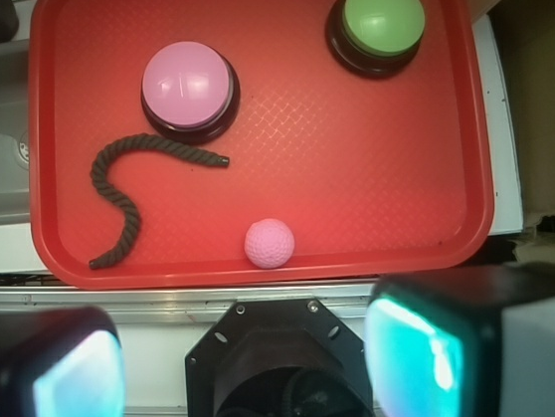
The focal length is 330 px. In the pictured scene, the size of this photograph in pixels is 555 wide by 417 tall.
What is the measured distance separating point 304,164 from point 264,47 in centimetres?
11.5

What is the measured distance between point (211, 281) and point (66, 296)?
0.13m

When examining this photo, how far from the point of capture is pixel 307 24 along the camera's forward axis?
0.993 feet

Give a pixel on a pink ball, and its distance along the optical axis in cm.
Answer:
(270, 241), 26.8 cm

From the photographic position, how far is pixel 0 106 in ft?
0.90

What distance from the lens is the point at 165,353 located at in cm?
27.4

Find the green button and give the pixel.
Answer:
(383, 15)

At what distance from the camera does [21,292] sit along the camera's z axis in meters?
0.27

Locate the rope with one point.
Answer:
(127, 214)

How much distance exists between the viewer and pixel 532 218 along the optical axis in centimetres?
31.6

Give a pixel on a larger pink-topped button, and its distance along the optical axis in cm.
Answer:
(186, 84), 25.6 cm

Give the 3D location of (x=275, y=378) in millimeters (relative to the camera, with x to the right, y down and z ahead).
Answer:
(-1, 102, 194)

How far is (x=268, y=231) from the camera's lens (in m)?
0.27

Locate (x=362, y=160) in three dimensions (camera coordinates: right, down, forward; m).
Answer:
(0.076, -0.043, 0.301)

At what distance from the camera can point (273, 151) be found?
29.3 centimetres

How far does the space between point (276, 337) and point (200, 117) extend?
0.595 ft

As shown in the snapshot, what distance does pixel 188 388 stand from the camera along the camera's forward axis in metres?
0.25

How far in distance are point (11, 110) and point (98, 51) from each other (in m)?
0.10
